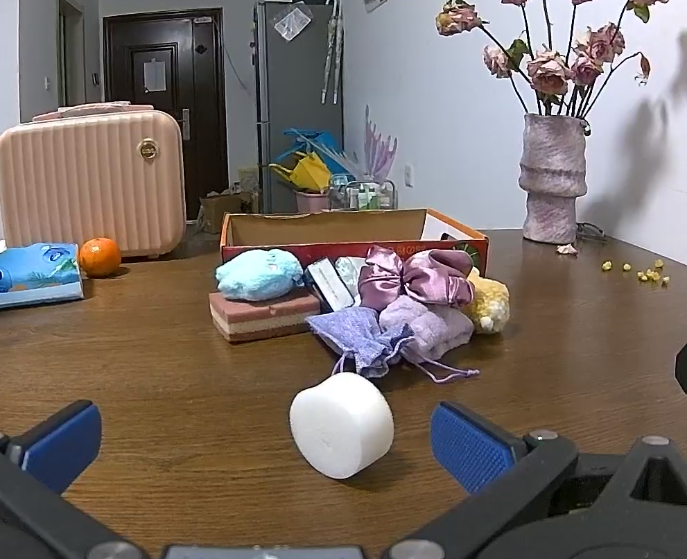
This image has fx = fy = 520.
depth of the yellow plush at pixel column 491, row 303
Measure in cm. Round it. Roughly 50 centimeters from the viewpoint.
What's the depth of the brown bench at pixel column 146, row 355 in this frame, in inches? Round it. I'd estimate 18 inches.
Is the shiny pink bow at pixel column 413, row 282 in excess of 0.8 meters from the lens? no
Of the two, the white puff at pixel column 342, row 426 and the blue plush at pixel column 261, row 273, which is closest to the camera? The white puff, by the look of it.
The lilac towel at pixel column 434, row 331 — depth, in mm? 437 millimeters from the camera.
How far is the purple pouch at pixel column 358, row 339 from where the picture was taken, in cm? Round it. Approximately 42 centimeters.
